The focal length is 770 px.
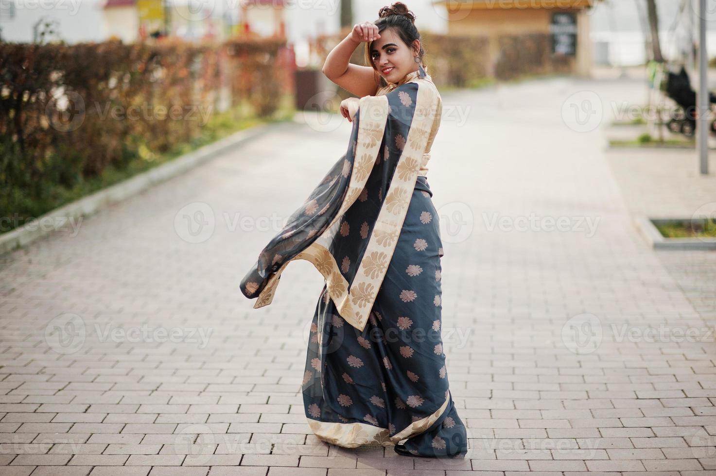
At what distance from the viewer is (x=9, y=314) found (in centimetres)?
572

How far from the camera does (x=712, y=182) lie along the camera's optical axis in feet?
32.3

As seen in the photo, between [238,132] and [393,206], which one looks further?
[238,132]

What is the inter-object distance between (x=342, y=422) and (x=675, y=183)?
7816 millimetres

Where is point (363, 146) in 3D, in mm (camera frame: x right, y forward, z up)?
(24, 3166, 376)

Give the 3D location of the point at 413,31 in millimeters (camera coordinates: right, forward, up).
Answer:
(235, 3254, 874)

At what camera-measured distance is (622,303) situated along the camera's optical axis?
5750 millimetres

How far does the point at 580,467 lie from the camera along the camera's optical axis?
3.40 m

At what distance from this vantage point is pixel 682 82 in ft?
44.5

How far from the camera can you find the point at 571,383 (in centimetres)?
438

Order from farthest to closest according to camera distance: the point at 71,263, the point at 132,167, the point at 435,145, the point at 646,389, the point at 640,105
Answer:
the point at 640,105 > the point at 435,145 > the point at 132,167 > the point at 71,263 > the point at 646,389

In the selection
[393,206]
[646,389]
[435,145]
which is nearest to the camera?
[393,206]

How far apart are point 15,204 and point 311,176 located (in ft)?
14.1

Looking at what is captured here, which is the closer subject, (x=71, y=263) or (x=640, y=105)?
(x=71, y=263)

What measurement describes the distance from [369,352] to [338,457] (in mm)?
530

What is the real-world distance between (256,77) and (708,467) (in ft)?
51.3

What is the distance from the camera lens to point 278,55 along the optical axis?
59.5 feet

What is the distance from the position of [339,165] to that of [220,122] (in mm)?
13476

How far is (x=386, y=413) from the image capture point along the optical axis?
3.50 meters

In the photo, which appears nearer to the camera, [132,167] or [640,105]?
[132,167]

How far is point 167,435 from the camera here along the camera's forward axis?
149 inches

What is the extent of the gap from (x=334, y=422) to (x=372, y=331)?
0.50 metres

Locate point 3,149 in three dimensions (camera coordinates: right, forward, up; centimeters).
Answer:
(-376, 815, 94)
